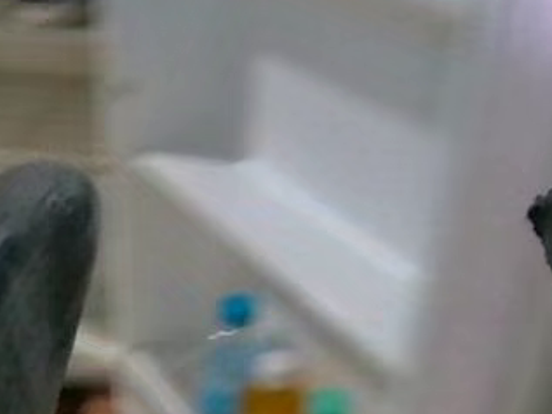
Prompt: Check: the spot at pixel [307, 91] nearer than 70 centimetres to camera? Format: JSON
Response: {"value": true}

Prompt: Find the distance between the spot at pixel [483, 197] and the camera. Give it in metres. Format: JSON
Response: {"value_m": 0.296}

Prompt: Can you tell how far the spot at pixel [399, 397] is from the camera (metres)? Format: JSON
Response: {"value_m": 0.354}

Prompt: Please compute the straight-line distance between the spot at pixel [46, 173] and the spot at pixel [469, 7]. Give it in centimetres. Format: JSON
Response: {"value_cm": 21.9}

